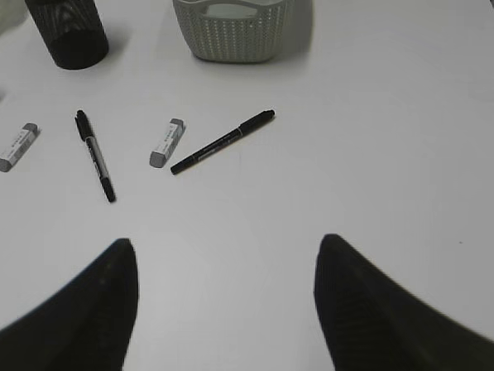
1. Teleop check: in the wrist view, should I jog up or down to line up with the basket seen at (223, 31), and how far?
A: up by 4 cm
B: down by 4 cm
A
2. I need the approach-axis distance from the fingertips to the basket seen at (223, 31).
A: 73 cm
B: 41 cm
B
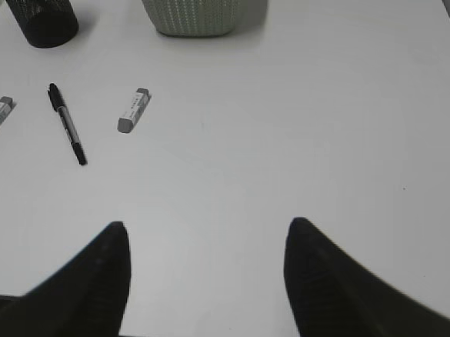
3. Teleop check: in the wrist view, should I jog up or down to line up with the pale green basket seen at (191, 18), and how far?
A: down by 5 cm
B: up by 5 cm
B
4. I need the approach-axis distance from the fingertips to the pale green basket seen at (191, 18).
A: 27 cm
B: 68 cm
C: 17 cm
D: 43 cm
D
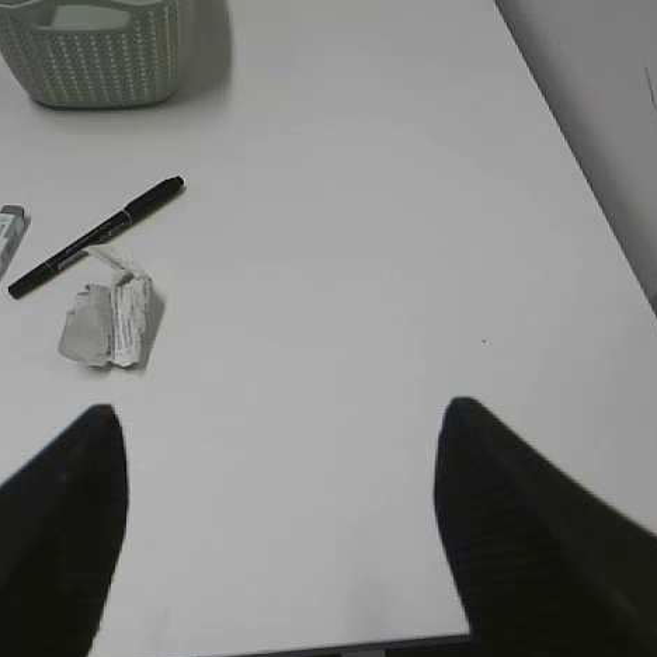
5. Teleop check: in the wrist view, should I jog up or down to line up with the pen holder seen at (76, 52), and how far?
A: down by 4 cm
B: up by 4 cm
B
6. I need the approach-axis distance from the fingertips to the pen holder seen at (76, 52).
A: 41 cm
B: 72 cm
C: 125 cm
A
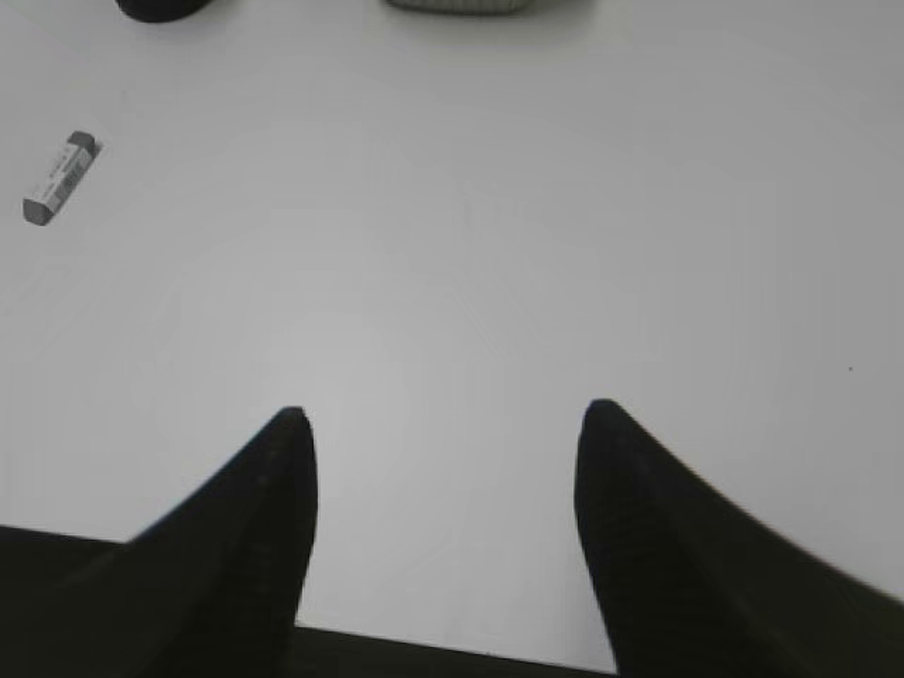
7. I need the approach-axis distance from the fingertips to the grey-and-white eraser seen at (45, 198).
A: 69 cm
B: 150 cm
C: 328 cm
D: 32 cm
D
